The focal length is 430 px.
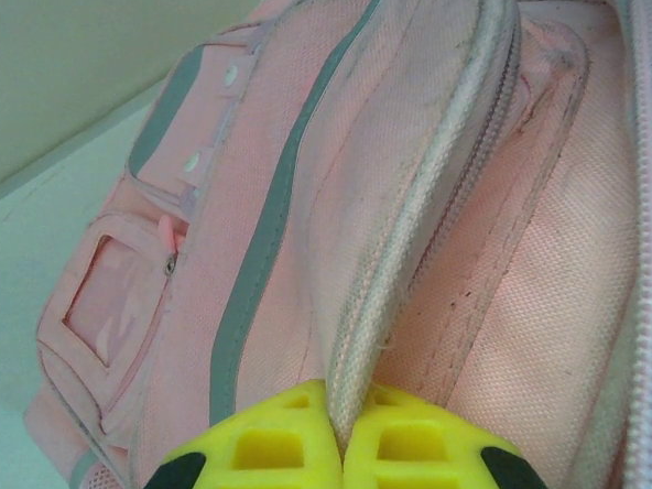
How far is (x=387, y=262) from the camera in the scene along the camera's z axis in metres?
0.076

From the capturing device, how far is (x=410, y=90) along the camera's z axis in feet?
0.283

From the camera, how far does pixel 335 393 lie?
75 mm

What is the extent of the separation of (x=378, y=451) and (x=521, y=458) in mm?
21

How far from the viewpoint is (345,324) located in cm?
7.8

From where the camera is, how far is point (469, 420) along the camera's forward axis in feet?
0.272

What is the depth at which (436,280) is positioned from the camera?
0.088 meters

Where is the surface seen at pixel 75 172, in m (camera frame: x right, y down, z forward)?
(-0.246, -0.071, 0.427)

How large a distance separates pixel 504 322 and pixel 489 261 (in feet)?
0.041

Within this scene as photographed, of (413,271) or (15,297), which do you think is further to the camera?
(15,297)

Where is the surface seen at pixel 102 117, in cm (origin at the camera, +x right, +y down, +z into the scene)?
(-23.0, -13.1, 44.8)

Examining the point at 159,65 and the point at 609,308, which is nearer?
the point at 609,308

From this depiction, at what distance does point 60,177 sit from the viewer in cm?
43.1

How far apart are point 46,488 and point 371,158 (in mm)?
389

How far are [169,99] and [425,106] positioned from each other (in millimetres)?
259

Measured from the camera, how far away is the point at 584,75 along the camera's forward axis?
96 millimetres

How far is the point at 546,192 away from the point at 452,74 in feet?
0.109

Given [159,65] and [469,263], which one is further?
[159,65]

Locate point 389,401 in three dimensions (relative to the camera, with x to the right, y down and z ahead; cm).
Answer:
(1.2, 2.9, 8.1)

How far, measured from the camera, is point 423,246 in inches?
3.09

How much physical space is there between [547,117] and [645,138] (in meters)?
0.020
